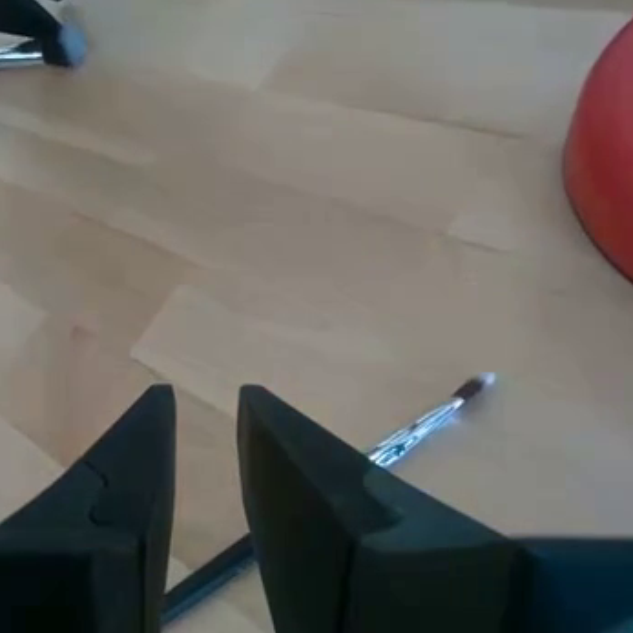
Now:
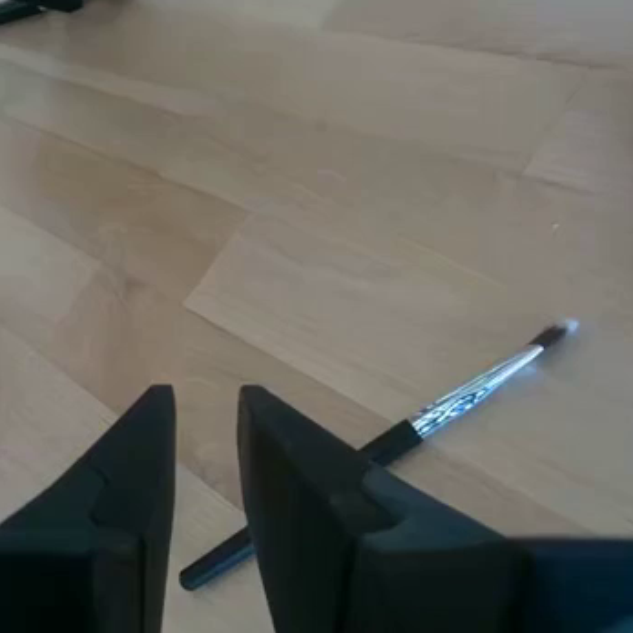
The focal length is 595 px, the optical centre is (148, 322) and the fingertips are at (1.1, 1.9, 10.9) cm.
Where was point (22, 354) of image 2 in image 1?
out of view
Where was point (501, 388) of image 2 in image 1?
[426, 439]
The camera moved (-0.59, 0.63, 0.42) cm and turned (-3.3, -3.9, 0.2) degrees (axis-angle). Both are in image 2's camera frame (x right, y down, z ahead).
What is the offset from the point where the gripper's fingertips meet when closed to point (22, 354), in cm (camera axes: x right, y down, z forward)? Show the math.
In image 1: out of view, so can't triangulate
Depth ≈ 26.0 cm
Right of the camera = (x − centre x) × depth / focal length = (22 − 148) × 26.0 / 595 = -5.5 cm
Down from the camera = (y − centre y) × depth / focal length = (354 − 322) × 26.0 / 595 = 1.4 cm
From the fingertips = (right, down, depth) − fingertips = (-5.5, 1.4, 26.0) − (1.1, 1.9, 10.9) = (-6.6, -0.5, 15.1) cm
Would the fingertips close on that exact spot? no
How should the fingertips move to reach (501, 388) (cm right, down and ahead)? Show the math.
In image 1: (426, 439)
Lens distortion: small
Without the rotation = (426, 439) rotated by (3.3, 3.9, -0.2) degrees = (474, 406)
Disparity in x = 474 − 501 = -27 px
Pixels from centre = 474 − 148 = 326 px
Depth = (focal length × move right − pixels from centre × move ahead) / disparity = (595 × (-0.59) − 326 × 0.42) / (-27) = (-351.05 − 136.92) / (-27) = -487.97 / (-27) = 18.1 cm
Right of the camera ≈ 10.9 cm
Down from the camera ≈ 2.0 cm
From the fingertips = (right, down, depth) − fingertips = (10.9, 2.0, 18.1) − (1.1, 1.9, 10.9) = (9.8, 0.1, 7.2) cm
Would the fingertips close on that exact spot? no
